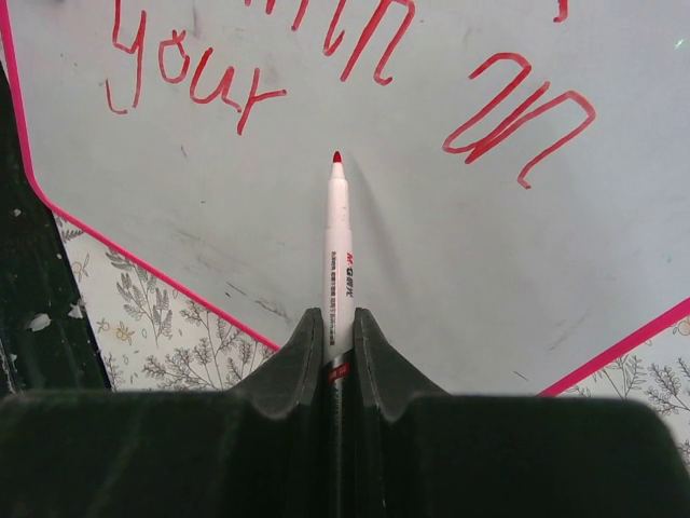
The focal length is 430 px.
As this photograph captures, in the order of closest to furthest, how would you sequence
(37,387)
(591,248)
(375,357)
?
1. (375,357)
2. (591,248)
3. (37,387)

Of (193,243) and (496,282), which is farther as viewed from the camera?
(193,243)

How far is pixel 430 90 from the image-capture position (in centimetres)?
16.4

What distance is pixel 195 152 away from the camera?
0.217 m

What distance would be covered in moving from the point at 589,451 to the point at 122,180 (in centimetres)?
27.0

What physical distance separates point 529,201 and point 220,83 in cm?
14.5

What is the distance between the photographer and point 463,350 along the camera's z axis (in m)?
0.225

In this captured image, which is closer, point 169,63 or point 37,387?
point 169,63

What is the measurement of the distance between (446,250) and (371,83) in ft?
0.266

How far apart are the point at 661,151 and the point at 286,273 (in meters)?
0.179

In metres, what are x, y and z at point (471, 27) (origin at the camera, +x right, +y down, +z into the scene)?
(0.045, -0.083, 0.148)

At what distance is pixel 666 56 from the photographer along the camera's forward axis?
5.33 inches

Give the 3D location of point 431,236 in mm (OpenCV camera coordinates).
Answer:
(40, -12, 197)

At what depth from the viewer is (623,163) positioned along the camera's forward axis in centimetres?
15.5

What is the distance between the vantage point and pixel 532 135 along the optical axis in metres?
0.160

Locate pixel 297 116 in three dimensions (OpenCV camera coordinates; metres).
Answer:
(-0.022, -0.066, 0.189)

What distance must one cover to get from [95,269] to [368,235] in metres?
0.231

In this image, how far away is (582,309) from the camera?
19.0 cm

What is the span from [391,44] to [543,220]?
0.306 ft

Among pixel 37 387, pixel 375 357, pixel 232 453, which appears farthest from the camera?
pixel 37 387

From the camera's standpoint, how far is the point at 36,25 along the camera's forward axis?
0.687 feet

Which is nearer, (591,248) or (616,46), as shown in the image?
(616,46)

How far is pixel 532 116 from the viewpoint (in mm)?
157
